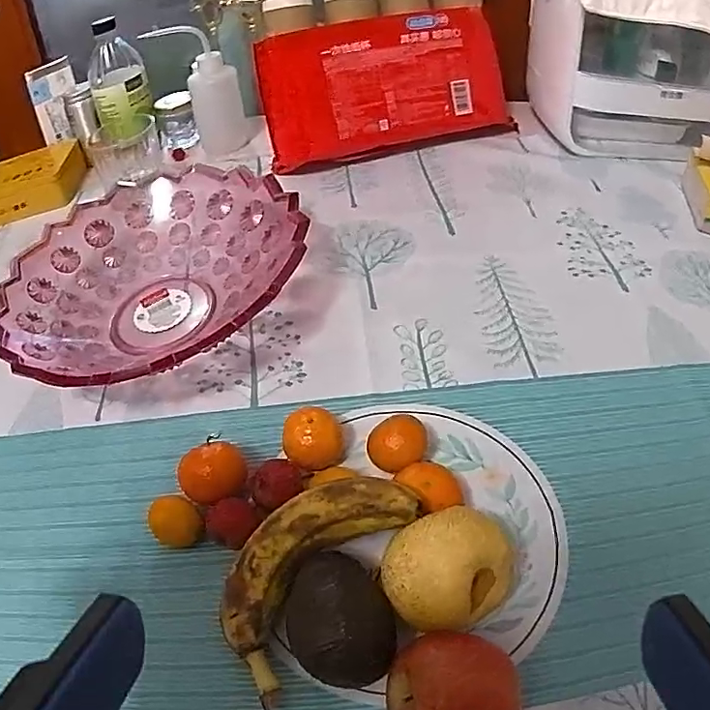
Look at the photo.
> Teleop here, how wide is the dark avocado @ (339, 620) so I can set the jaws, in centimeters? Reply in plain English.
From the image, the width of the dark avocado @ (339, 620) is estimated at 5.6 centimeters.
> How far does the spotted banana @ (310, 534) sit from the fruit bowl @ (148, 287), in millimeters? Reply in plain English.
The real-world distance between the fruit bowl @ (148, 287) and the spotted banana @ (310, 534) is approximately 317 millimeters.
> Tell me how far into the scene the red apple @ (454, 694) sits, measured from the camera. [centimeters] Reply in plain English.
The distance from the camera to the red apple @ (454, 694) is 25.3 centimeters.
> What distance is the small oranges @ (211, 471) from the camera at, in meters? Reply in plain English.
Seen from the camera, the small oranges @ (211, 471) lies at a depth of 0.350 meters.
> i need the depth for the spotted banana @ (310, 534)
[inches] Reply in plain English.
From the lens, the spotted banana @ (310, 534) is about 12.7 inches away.
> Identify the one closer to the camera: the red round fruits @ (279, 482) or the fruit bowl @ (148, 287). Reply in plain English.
Checking the red round fruits @ (279, 482) against the fruit bowl @ (148, 287), the one with less depth is the red round fruits.
